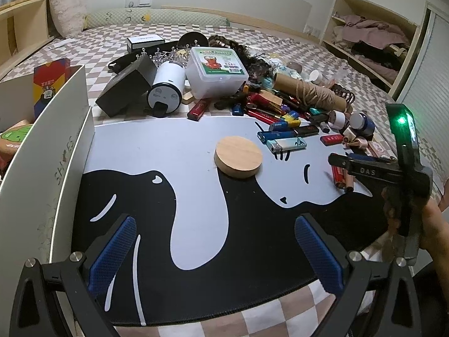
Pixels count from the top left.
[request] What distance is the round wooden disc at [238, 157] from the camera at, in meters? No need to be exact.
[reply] 0.25 meters
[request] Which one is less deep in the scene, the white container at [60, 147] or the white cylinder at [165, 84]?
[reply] the white container
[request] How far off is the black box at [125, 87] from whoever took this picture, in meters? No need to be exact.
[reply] 0.27 meters
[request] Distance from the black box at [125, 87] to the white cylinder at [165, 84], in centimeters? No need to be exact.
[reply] 7 centimeters
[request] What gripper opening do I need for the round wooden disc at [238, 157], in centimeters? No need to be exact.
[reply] 7 centimeters
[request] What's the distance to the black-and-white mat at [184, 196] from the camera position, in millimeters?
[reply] 220 millimeters
